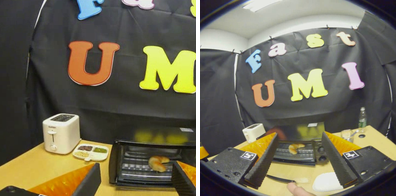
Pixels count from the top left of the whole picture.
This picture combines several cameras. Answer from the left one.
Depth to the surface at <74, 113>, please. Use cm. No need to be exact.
The surface at <74, 113> sits about 94 cm away.

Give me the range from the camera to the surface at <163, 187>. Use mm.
Estimated at 388 mm.

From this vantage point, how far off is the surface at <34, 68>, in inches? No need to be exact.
37 in or so.

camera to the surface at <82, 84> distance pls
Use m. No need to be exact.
The surface at <82, 84> sits about 0.92 m away.

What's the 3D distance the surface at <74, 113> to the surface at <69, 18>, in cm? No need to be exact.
70 cm or so.

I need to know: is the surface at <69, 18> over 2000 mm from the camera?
no

